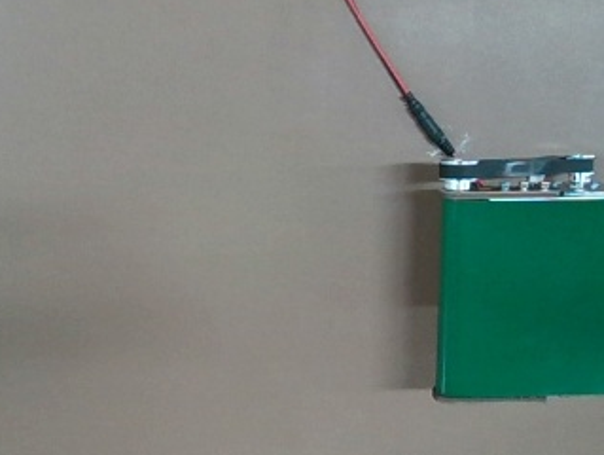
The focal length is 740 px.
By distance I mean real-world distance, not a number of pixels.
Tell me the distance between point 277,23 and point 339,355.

roughly 0.272 meters

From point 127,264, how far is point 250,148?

roughly 0.136 meters

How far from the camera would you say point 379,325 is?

roughly 0.615 meters

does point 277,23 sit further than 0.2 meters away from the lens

yep

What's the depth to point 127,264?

roughly 0.585 meters

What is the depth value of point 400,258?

roughly 0.605 meters

